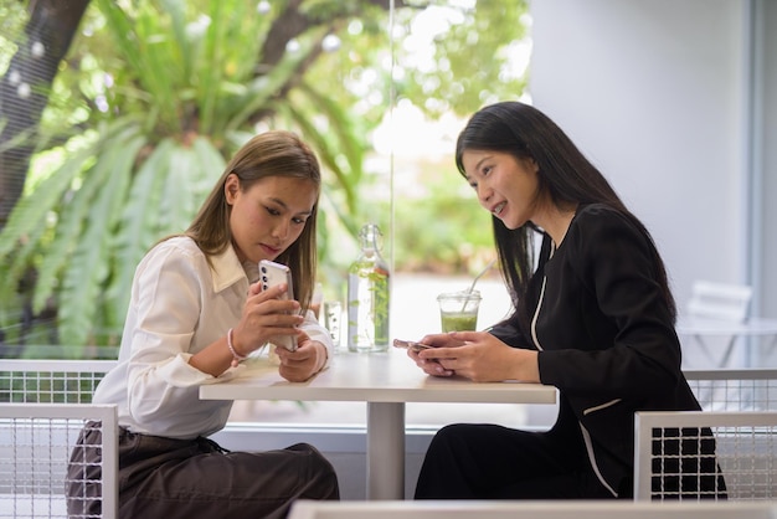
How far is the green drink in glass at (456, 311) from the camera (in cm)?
204.3
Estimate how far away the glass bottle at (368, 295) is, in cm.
222.1
